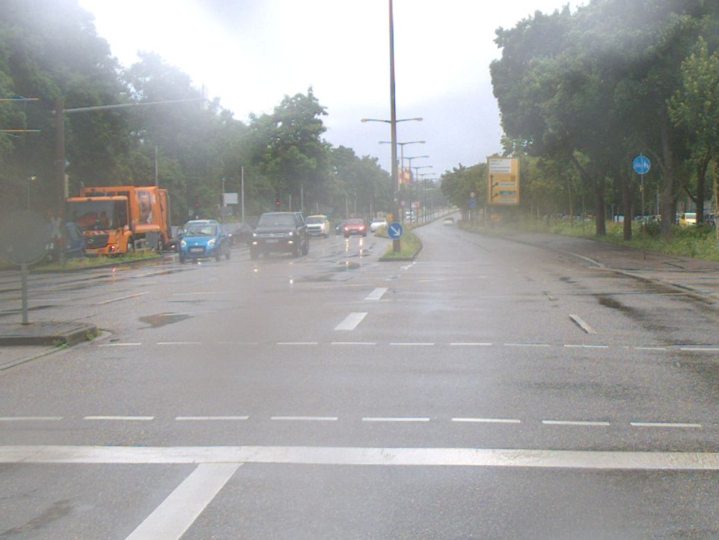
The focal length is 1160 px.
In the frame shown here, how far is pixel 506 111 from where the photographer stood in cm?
6779

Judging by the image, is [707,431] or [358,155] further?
[358,155]

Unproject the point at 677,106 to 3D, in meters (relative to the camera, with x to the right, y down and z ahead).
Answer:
(13.02, -6.38, 46.35)

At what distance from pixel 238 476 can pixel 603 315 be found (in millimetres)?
11410

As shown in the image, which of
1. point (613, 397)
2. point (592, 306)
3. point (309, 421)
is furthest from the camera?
point (592, 306)

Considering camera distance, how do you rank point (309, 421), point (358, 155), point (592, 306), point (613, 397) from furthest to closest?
1. point (358, 155)
2. point (592, 306)
3. point (613, 397)
4. point (309, 421)

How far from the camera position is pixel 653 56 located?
4442 centimetres

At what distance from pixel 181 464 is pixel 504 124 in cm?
6135

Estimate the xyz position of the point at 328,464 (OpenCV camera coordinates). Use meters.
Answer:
(-0.19, 1.16, 7.43)

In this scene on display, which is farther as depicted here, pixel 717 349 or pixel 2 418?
pixel 717 349

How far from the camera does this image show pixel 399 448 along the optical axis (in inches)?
308

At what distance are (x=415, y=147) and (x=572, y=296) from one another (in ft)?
69.1

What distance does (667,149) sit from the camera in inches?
1890

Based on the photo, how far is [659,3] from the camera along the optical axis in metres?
44.3

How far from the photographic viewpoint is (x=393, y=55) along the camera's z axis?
41.8 metres

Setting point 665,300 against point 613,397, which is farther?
point 665,300

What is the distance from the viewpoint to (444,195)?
4179 centimetres

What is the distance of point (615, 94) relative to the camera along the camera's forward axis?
45.8 m

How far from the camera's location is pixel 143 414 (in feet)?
30.3

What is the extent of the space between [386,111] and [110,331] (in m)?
26.7

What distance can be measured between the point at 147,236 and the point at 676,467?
161ft

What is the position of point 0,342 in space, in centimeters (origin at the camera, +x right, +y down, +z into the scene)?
(-421, 80, 1431)

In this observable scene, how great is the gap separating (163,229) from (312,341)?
157 ft
